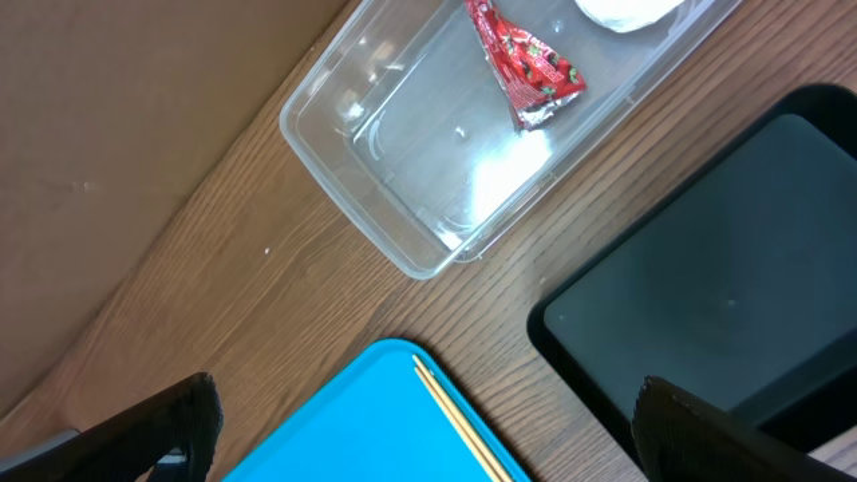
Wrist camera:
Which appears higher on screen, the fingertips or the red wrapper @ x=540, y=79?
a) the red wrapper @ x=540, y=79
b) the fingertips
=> a
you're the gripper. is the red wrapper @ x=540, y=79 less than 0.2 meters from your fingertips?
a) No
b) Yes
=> a
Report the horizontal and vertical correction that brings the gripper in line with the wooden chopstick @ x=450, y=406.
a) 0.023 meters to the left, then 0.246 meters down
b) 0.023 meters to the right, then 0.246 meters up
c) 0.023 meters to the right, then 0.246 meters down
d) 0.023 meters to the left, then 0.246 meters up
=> c
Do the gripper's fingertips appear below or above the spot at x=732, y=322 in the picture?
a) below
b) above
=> a
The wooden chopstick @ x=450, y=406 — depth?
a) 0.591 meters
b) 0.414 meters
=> b
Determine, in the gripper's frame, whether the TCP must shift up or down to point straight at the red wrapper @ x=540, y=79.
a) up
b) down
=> a
